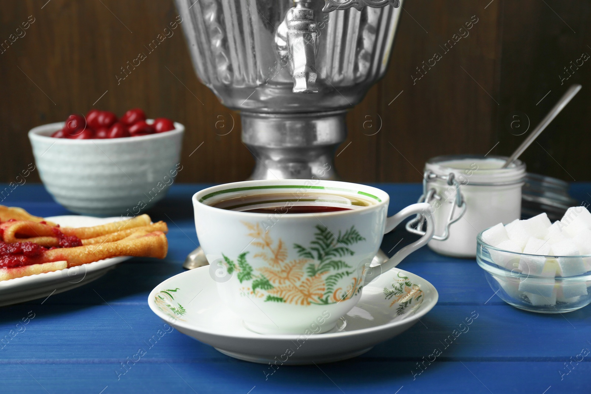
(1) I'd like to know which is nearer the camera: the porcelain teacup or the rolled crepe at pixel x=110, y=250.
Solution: porcelain teacup
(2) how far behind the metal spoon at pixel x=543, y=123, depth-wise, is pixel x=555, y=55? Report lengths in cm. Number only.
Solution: 27.5
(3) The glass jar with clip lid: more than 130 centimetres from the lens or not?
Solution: nope
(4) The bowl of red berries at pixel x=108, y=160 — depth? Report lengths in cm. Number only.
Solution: 63.9
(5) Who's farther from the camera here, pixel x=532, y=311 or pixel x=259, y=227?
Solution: pixel x=532, y=311
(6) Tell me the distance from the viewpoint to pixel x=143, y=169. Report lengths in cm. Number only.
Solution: 64.9
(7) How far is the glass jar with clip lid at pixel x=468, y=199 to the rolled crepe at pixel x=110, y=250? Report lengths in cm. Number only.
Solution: 23.3
